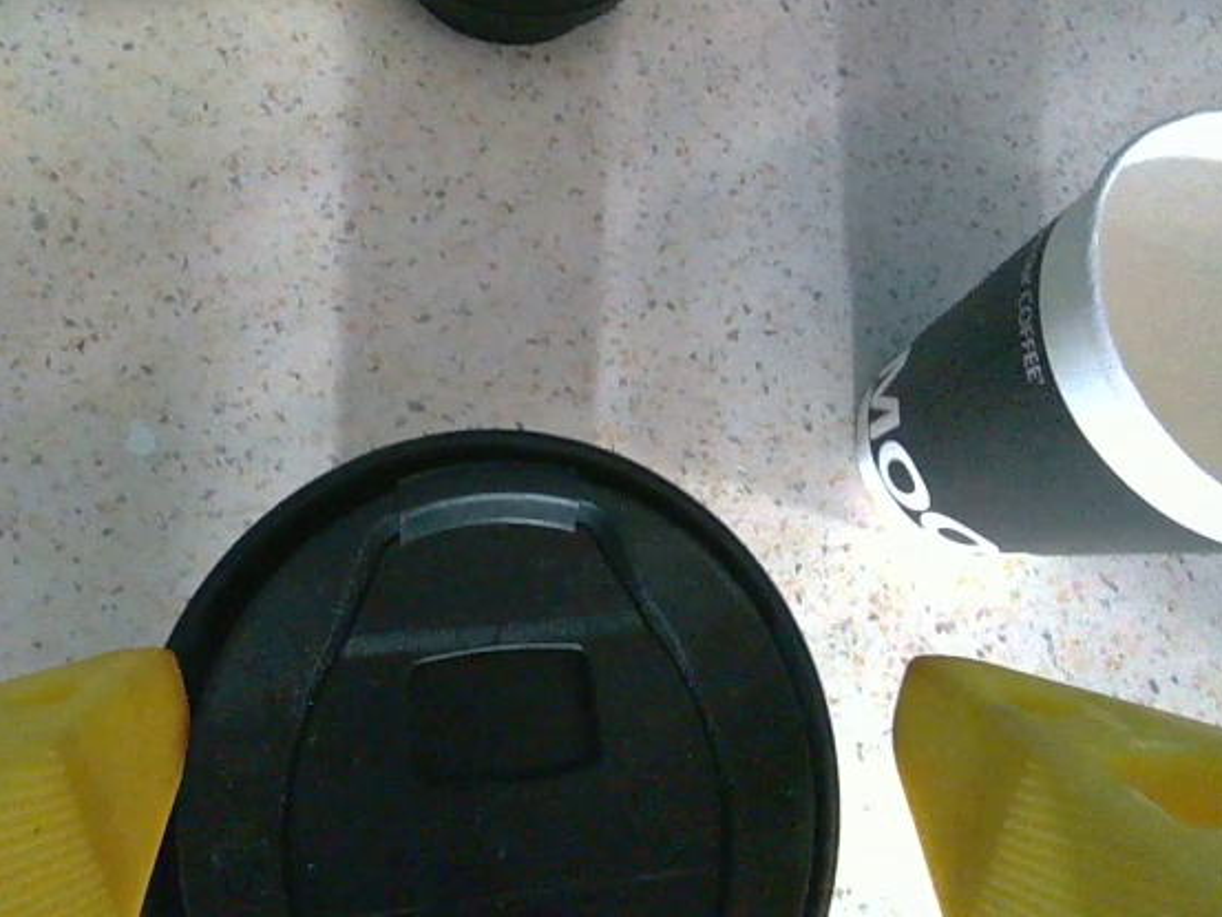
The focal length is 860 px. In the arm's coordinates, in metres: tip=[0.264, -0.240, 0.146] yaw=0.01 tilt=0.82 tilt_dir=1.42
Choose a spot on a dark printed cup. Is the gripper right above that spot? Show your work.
Dark printed cup: pixel (1052, 420)
Spot straight below the gripper: (530, 700)
Offset right in the image ≈ 0.110 m
Offset up in the image ≈ 0.051 m
Image right, in the arm's axes = (cos(yaw), sin(yaw)) = (cos(0.01), sin(0.01)) = (1.000, 0.010)
Image up, in the arm's axes = (-sin(yaw), cos(yaw)) = (-0.010, 1.000)
Move = offset right · image right + offset up · image up = 0.110 · (1.000, 0.010) + 0.051 · (-0.010, 1.000) = (0.109, 0.052) m
Target = tip + move = (0.264, -0.240) + (0.109, 0.052) = (0.373, -0.188) m
Distance to move = √(0.109² + 0.052²) = 0.121 m
Lined up (within 0.02 m)? 0.121 ≥ 0.02, so no
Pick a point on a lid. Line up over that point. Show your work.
Lid: pixel (493, 675)
Spot straight below the gripper: (530, 700)
Offset right in the image ≈ -0.004 m
Offset up in the image ≈ 0.003 m
Image right, in the arm's axes = (cos(yaw), sin(yaw)) = (cos(0.01), sin(0.01)) = (1.000, 0.010)
Image up, in the arm's axes = (-sin(yaw), cos(yaw)) = (-0.010, 1.000)
Move = offset right · image right + offset up · image up = -0.004 · (1.000, 0.010) + 0.003 · (-0.010, 1.000) = (-0.004, 0.003) m
Target = tip + move = (0.264, -0.240) + (-0.004, 0.003) = (0.260, -0.237) m
Distance to move = √((-0.004)² + 0.003²) = 0.005 m
Already lined up (within 0.02 m)? 0.005 < 0.02, so yes
